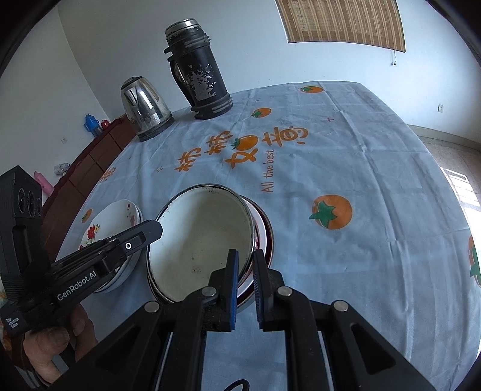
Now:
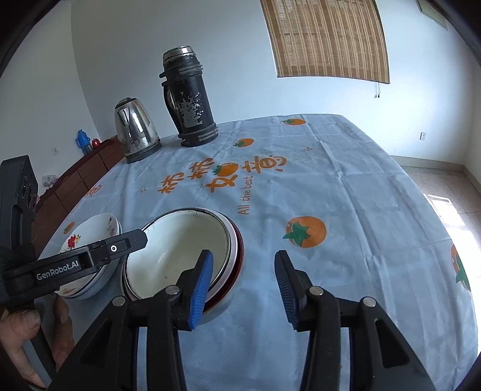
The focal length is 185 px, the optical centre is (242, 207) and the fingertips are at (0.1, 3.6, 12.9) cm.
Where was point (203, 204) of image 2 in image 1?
[224, 181]
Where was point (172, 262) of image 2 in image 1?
[196, 241]
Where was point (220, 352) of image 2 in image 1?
[248, 337]
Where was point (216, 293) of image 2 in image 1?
[250, 285]
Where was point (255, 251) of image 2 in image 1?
[283, 232]
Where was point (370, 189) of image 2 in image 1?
[394, 167]
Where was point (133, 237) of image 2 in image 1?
[147, 229]
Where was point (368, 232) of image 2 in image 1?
[392, 214]
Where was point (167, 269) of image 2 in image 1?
[193, 249]
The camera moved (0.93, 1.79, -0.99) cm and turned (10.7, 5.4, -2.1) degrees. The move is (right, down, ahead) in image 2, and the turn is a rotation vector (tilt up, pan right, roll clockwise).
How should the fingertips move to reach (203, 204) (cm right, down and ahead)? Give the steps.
Match in image 1: (224, 181)
Lens distortion: small
Without the rotation = (224, 181) rotated by (-10.7, -5.4, 2.1) degrees = (207, 215)
Disparity in y = 215 − 204 = 11 px
Pixels from centre = 215 − 207 = 8 px
Depth = (focal length × move down − pixels from centre × move ahead) / disparity = (185 × 1.79 − 8 × (-0.99)) / 11 = (331.15 − (-7.92)) / 11 = 339.07 / 11 = 30.8 cm
Right of the camera = (x − centre x) × depth / focal length = (203 − 242) × 30.8 / 185 = -6.5 cm
Down from the camera = (y − centre y) × depth / focal length = (204 − 207) × 30.8 / 185 = -0.5 cm
From the fingertips = (right, down, depth) − fingertips = (-6.5, -0.5, 30.8) − (0.1, 3.6, 12.9) = (-6.6, -4.1, 17.9) cm
Is that point where the fingertips would close? no
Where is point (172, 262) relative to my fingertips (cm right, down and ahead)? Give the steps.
Match in image 1: (196, 241)
Lens distortion: too large to triangulate
Estimated depth ≈ 18.0 cm
Right of the camera ≈ -7.4 cm
Down from the camera ≈ 5.8 cm
From the fingertips = (right, down, depth) − fingertips = (-7.4, 5.8, 18.0) − (0.1, 3.6, 12.9) = (-7.5, 2.2, 5.1) cm
Is that point where the fingertips would close? no
